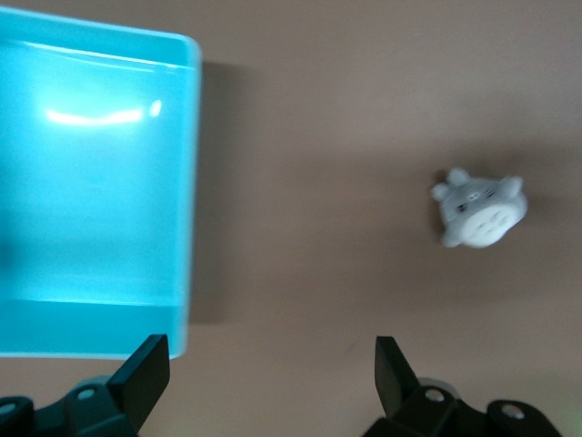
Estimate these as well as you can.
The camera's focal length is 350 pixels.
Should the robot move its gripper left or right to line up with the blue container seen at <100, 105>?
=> left
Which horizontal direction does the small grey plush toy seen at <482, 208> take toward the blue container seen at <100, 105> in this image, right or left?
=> left
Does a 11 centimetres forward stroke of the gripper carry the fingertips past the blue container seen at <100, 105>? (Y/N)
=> N
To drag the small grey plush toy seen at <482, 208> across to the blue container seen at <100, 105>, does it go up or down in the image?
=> up
